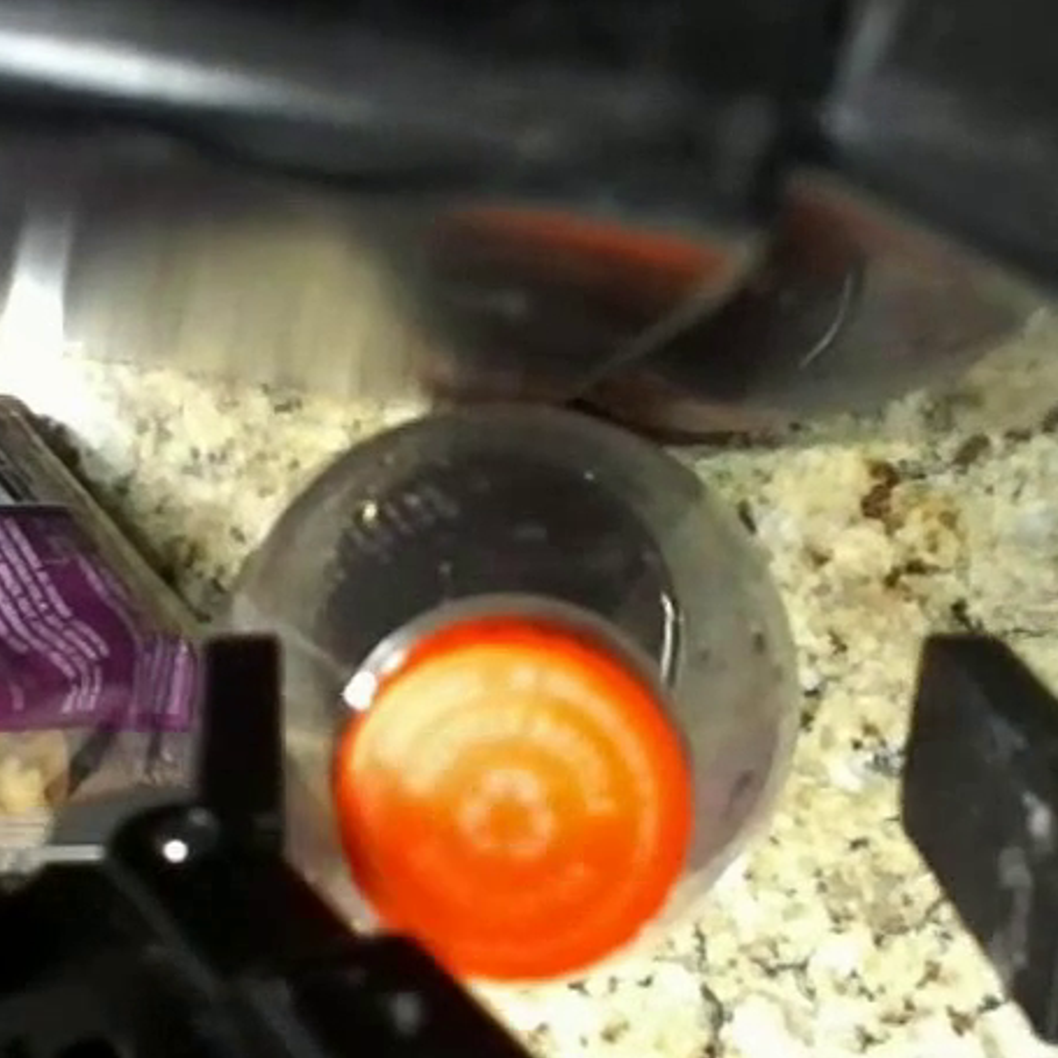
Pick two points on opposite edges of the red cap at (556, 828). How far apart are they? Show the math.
Physical size ≈ 2.9 cm
Opposite edges: (372, 698), (663, 903)
Size in the image = √((663 − 372)² + (903 − 698)²) = 356 px
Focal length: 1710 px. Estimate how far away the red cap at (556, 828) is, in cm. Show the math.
Distance from the camera = focal length × physical size / size in the image = 1710 × 2.9 / 356 = 13.9 cm
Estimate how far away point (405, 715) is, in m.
0.140
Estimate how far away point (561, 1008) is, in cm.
36.3
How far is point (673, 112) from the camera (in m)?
0.068
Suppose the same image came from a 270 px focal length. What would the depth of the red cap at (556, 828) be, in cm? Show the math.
Distance from the camera = focal length × physical size / size in the image = 270 × 2.9 / 356 = 2.2 cm
